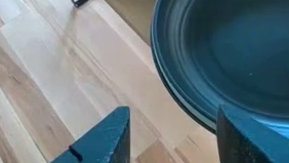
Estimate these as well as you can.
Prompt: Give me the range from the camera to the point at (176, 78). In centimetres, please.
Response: 24.3

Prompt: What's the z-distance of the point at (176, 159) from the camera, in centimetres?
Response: 40.6

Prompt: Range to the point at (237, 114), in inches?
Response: 3.9

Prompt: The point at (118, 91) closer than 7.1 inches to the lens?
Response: no

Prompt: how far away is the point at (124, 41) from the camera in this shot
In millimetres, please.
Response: 484

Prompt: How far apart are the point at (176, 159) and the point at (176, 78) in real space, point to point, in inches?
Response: 7.5

